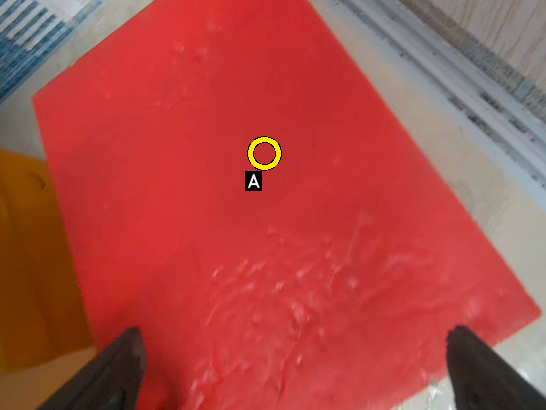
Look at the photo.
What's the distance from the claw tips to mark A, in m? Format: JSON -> {"estimate_m": 0.147}
